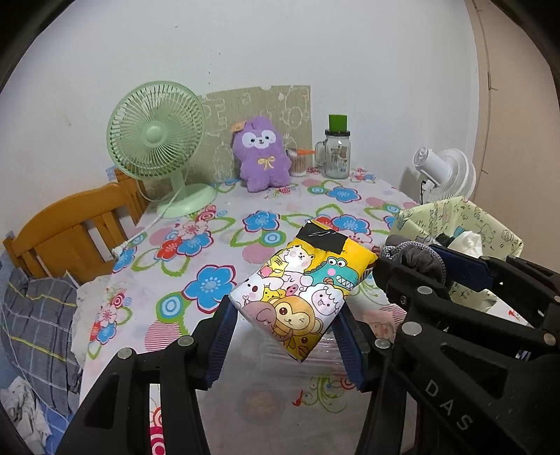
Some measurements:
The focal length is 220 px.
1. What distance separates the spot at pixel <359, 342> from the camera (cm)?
8 centimetres
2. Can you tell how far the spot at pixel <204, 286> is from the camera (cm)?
29 centimetres
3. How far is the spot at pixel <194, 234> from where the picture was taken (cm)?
41 centimetres
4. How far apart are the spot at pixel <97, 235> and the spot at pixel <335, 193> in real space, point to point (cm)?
81 centimetres
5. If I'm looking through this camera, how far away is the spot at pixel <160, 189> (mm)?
590 millimetres
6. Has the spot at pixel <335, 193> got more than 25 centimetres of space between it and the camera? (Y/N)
Y
